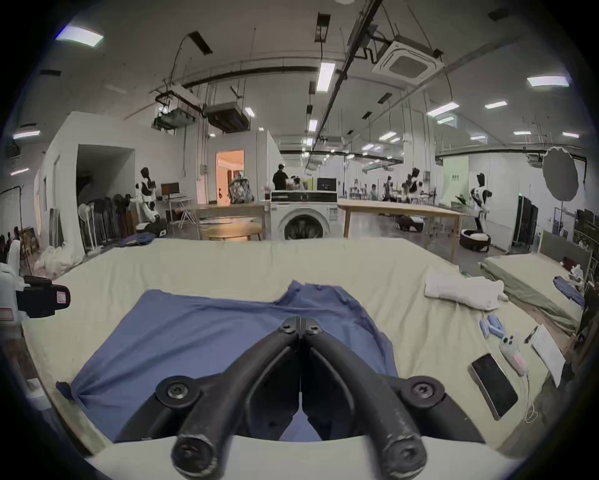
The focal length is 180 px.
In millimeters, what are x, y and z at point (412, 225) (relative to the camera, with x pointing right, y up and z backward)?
(2688, 341, -3678)

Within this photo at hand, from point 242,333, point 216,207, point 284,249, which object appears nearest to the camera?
point 242,333

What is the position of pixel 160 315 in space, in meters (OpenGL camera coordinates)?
(-0.375, -0.202, -0.355)

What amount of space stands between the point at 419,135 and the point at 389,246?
6852mm

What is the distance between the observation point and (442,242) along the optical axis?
2.999 m

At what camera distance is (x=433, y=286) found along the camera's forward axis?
0.459 metres

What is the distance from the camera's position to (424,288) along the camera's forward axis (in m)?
0.494

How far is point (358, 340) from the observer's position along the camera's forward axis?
327mm

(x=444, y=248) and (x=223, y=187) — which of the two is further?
(x=223, y=187)

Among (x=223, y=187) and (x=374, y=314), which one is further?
(x=223, y=187)

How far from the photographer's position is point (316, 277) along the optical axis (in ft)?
1.974

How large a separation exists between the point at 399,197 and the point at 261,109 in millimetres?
7622

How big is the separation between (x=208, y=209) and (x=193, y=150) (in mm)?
5222

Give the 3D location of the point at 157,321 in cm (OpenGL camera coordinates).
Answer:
(-36.8, -21.0, -33.2)

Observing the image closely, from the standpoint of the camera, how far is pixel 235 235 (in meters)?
1.675

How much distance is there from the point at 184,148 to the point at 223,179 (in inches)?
84.73

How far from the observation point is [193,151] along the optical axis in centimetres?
497.8

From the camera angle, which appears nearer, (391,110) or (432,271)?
(432,271)

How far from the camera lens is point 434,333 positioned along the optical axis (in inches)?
11.96

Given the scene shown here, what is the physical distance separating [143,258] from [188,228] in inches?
161.18

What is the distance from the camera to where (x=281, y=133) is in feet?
26.216

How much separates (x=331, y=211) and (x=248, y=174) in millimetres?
5432

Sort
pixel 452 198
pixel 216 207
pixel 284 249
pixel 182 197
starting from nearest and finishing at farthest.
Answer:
1. pixel 284 249
2. pixel 216 207
3. pixel 452 198
4. pixel 182 197
